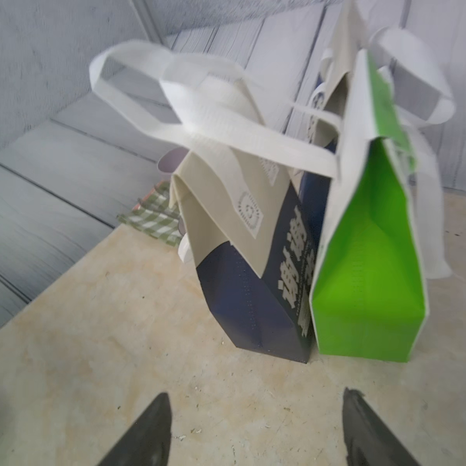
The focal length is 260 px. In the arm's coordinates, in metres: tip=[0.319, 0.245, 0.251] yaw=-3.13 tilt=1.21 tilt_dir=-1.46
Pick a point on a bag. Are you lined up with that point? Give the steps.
Bag: at (249, 240)
Where the gripper would land if lowered straight down: (319, 464)
Error right in the picture ≈ -0.018 m
Error up in the picture ≈ 0.106 m
Picture right, in the arm's axes = (cos(yaw), sin(yaw)) = (cos(-3.13), sin(-3.13)) = (-1.000, -0.012)
Picture up, in the arm's axes = (-sin(yaw), cos(yaw)) = (0.012, -1.000)
Move = error right × picture right + error up × picture up = -0.018 × (-1.000, -0.012) + 0.106 × (0.012, -1.000) = (0.019, -0.106) m
New position = tip + move = (0.319, 0.245) + (0.019, -0.106) = (0.338, 0.139) m
Distance to move = √(0.019² + (-0.106)²) = 0.108 m
Lined up (within 0.02 m)? 0.108 ≥ 0.02, so no
